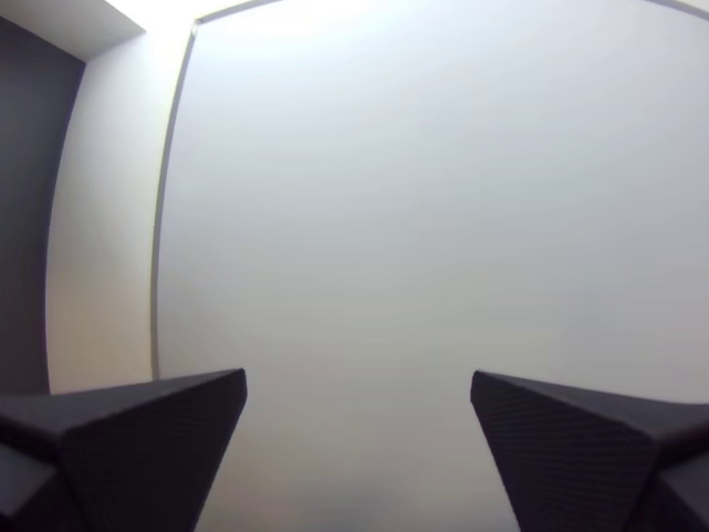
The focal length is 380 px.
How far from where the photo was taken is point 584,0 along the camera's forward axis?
0.616 metres

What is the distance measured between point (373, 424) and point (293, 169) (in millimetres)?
515

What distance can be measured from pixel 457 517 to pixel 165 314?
759 millimetres

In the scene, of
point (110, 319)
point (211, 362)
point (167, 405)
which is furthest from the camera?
point (110, 319)

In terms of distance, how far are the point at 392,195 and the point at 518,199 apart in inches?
9.08

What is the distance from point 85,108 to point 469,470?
151.6 centimetres

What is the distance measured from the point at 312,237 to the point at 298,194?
9.4 centimetres

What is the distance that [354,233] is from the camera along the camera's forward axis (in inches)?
27.55

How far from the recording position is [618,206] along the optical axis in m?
0.580

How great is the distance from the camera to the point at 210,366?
752 millimetres

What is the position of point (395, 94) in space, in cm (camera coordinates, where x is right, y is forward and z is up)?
(8.1, 70.7, 34.4)

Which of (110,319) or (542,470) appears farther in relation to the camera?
(110,319)

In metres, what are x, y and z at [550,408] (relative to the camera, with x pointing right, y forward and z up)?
(0.041, 0.068, -0.029)

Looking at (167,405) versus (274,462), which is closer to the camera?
(167,405)

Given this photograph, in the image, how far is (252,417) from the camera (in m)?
0.715

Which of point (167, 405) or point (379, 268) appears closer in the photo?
point (167, 405)

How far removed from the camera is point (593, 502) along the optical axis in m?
0.049

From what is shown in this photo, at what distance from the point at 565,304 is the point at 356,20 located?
2.443ft

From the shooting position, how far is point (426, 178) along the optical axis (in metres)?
0.677

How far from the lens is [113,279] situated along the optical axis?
864 millimetres

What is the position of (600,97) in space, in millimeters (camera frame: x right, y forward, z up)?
(494, 601, 347)

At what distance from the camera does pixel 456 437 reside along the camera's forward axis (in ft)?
2.018

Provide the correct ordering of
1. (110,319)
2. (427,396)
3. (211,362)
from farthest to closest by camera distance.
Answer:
(110,319), (211,362), (427,396)
